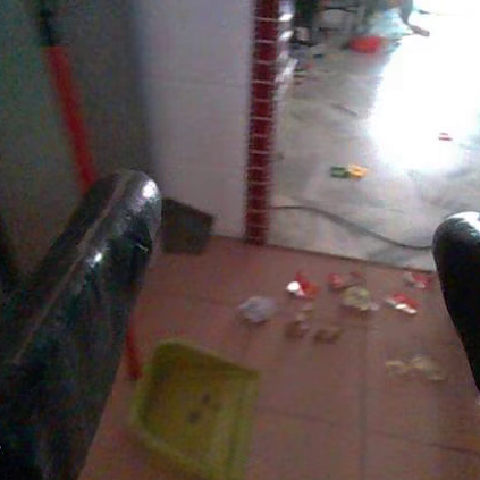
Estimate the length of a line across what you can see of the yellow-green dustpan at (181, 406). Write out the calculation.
Actual size ~ 23.7 cm
Edges: (136, 390), (250, 432)
Size in pixels = sqrt((250 - 136)**2 + (432 - 390)**2) = 121 px
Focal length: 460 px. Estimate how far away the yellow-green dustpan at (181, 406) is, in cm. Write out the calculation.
Depth = focal length * actual size / size in pixels = 460 * 23.7 / 121 = 90.1 cm
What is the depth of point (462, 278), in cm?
9.0
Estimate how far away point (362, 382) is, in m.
1.008
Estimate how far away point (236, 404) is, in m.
0.945
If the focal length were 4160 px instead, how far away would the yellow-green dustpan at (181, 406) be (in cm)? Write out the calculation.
Depth = focal length * actual size / size in pixels = 4160 * 23.7 / 121 = 814.8 cm
